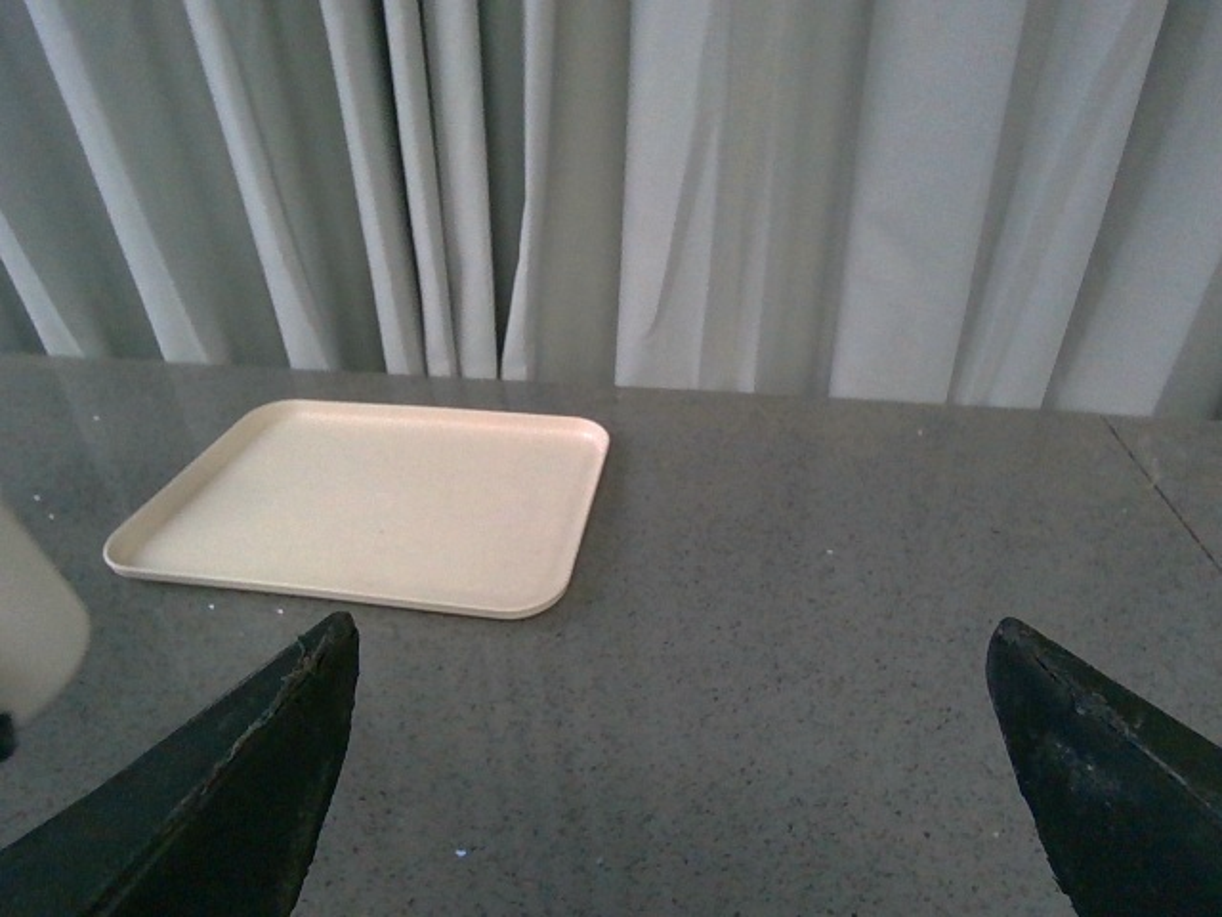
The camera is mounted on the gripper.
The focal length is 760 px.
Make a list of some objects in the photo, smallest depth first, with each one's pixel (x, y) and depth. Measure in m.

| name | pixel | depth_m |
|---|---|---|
| beige tray | [463, 512] | 0.533 |
| white curtain | [1014, 203] | 0.548 |

